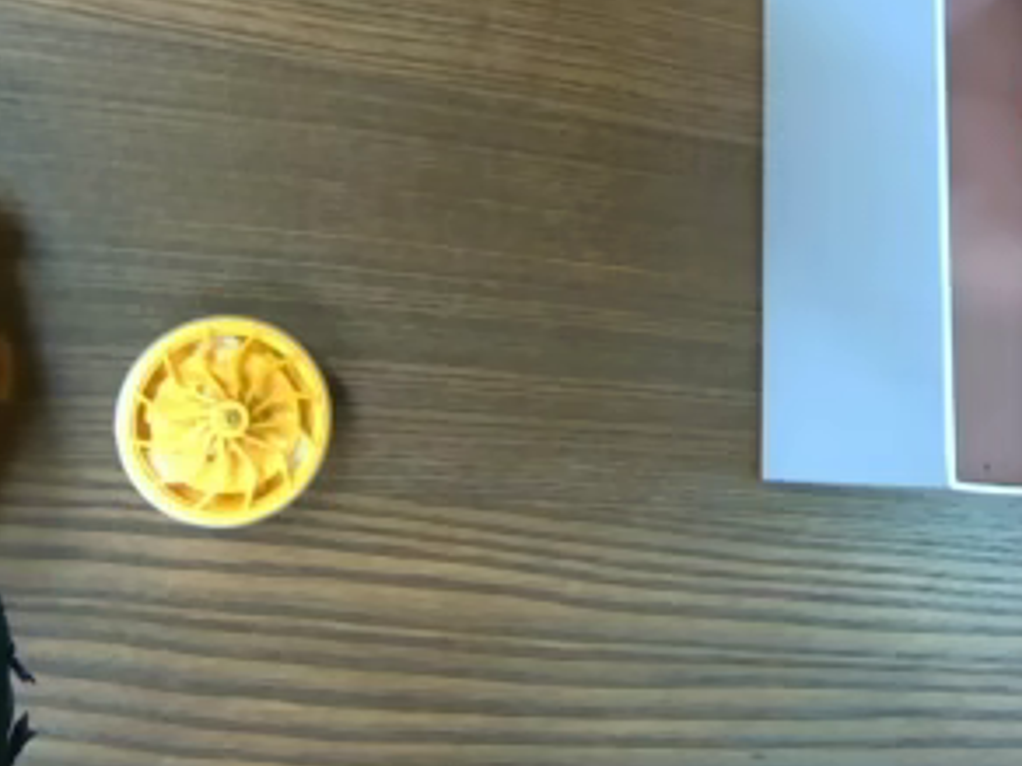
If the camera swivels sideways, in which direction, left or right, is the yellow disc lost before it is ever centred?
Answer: right
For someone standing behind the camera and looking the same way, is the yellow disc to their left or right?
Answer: left
